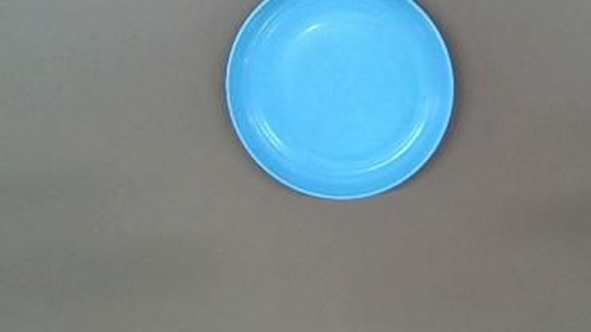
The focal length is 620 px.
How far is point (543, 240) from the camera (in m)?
0.591
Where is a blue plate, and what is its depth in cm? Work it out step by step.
Position in the image: (339, 66)
Edge pixels: (227, 86), (452, 86)
Apparent span = 452 - 227 = 225 px
Real span ≈ 20.0 cm
Depth = focal length × real span / apparent span = 620 × 20.0 / 225 = 55.1 cm
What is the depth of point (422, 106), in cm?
55.7
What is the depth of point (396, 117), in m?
0.562
